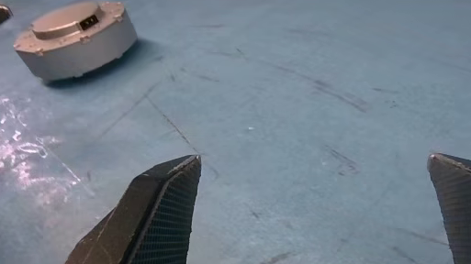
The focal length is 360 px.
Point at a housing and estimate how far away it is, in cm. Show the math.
Location: (77, 42)
Opposite edges: (23, 61), (129, 17)
Apparent size = sqrt((129 - 23)^2 + (61 - 17)^2) = 115 px
Real size: about 9.2 cm
Distance = focal length * real size / apparent size = 360 * 9.2 / 115 = 28.8 cm
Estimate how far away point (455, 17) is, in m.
0.274
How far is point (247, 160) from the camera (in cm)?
19.5
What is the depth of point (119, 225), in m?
0.068
